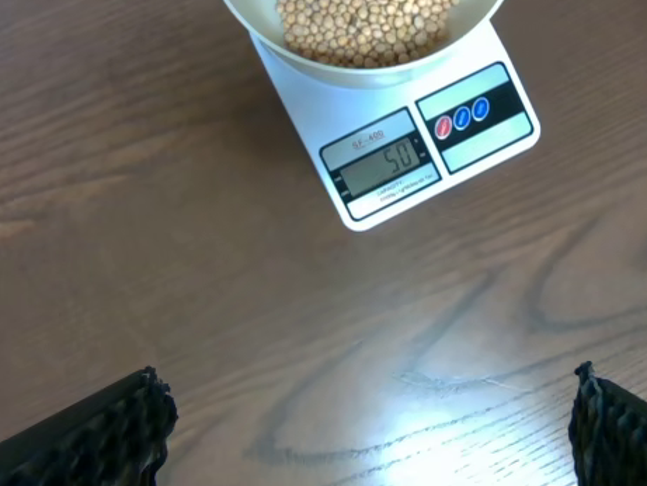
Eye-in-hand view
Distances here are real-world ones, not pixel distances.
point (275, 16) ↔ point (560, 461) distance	35.2 centimeters
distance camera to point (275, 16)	29.1 centimeters
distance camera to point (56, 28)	35.6 centimeters
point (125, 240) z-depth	33.9 centimeters
